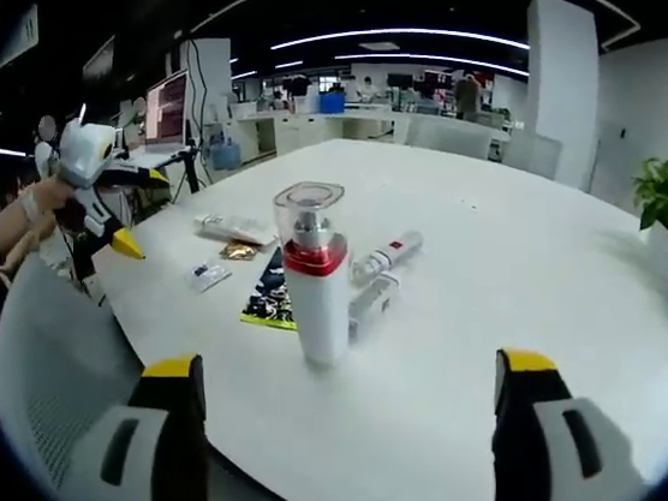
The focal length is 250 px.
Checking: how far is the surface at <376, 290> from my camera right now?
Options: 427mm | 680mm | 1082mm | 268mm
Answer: 268mm
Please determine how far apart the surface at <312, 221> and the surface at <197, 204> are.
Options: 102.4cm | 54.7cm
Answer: 54.7cm
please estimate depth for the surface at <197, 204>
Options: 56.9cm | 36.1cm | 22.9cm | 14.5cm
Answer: 56.9cm
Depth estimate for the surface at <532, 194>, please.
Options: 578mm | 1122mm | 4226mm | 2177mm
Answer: 578mm
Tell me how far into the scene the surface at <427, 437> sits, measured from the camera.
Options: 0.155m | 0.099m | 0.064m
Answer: 0.155m
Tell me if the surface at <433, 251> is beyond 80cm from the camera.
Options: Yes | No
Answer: No
